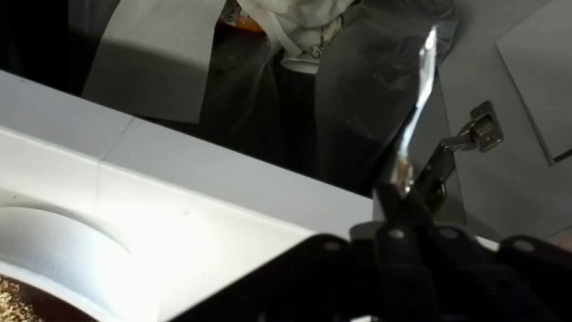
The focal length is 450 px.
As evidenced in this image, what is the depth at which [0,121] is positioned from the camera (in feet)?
0.696

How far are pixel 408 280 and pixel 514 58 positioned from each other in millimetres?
329

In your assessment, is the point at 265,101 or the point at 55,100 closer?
the point at 55,100

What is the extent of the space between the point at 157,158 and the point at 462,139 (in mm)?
250

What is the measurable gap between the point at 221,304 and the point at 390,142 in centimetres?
48.2

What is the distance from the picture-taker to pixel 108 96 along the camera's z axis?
0.609 meters

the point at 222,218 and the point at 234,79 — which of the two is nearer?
the point at 222,218

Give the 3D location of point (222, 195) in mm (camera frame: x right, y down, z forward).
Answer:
(-30, 17, 218)

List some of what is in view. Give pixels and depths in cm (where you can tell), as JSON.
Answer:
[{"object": "pale sheet", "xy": [158, 52], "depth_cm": 64.1}, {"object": "small tissue", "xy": [424, 81]}, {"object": "hinge", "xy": [486, 125], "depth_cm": 35.0}]

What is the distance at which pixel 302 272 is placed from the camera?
0.108 metres

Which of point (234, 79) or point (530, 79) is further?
point (234, 79)

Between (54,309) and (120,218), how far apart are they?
10.0 centimetres

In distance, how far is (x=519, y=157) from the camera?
11.96 inches

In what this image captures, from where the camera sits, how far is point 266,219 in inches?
8.58

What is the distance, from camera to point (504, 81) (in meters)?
0.363

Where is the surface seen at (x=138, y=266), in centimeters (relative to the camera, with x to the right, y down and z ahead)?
(-7.7, 5.6, 24.3)

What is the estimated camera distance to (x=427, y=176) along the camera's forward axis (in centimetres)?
39.8

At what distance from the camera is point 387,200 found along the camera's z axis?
0.494ft
